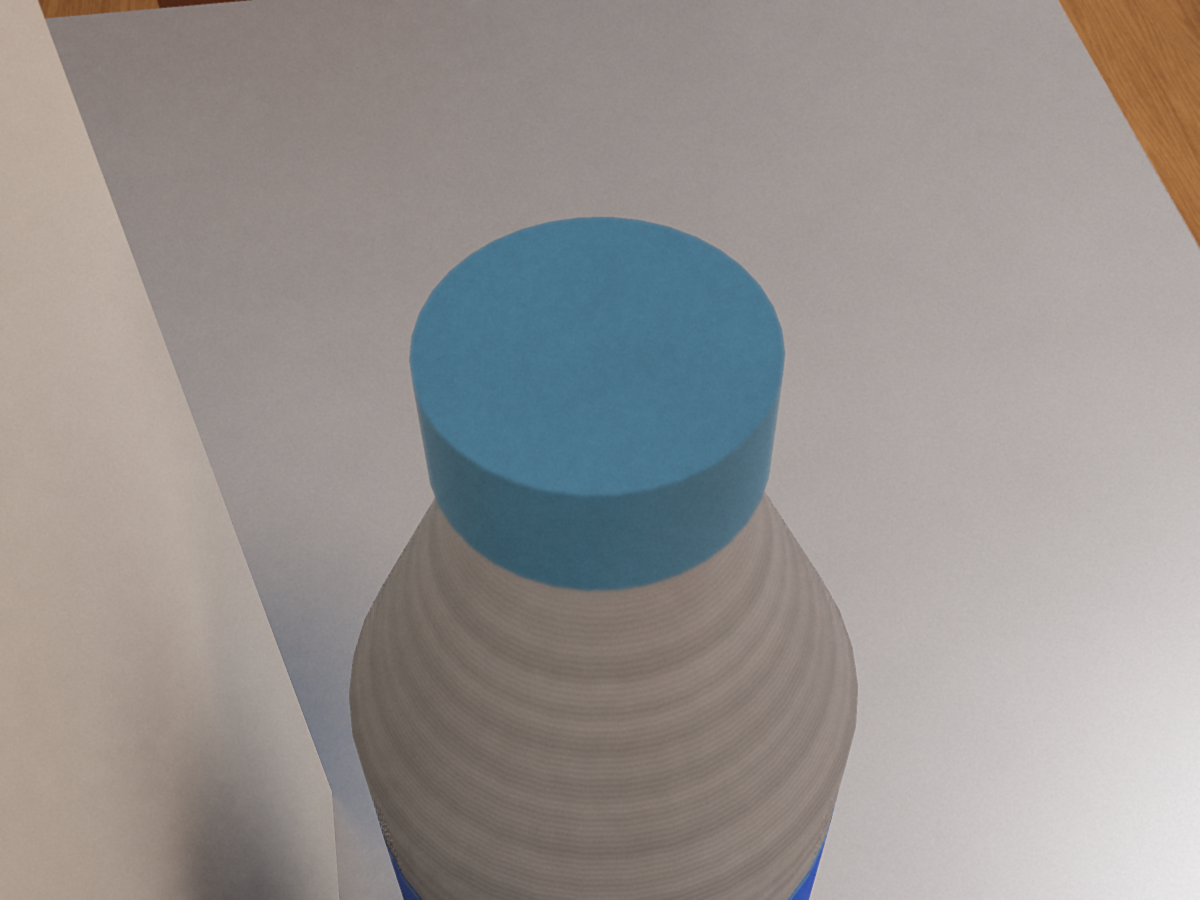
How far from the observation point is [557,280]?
0.118 metres

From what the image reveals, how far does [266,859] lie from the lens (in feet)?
0.630

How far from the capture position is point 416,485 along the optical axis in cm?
32.2

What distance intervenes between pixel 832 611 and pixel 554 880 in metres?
0.041

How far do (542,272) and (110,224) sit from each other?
0.061 m

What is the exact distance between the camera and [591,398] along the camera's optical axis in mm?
110

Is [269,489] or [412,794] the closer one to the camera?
[412,794]

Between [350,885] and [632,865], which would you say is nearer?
[632,865]

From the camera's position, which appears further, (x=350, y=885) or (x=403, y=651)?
(x=350, y=885)

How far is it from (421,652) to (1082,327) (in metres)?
0.260

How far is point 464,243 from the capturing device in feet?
1.217

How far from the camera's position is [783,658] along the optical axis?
0.134 metres

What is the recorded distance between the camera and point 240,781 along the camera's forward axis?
182mm

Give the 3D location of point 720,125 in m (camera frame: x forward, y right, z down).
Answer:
(0.399, 0.034, -0.091)

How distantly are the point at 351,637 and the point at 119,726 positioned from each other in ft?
0.563

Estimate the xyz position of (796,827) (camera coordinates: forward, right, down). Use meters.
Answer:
(0.142, 0.020, 0.038)

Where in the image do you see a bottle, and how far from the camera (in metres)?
(602, 590), 0.115 metres

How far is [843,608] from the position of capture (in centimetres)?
30.1
